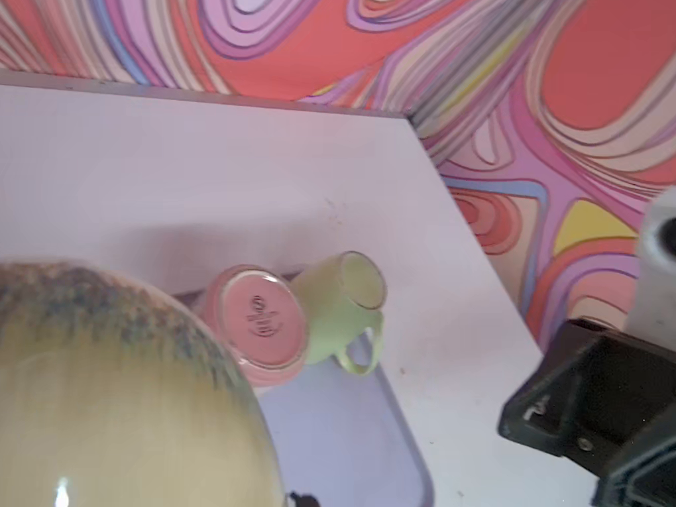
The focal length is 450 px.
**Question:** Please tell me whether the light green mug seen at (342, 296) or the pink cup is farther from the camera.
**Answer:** the light green mug

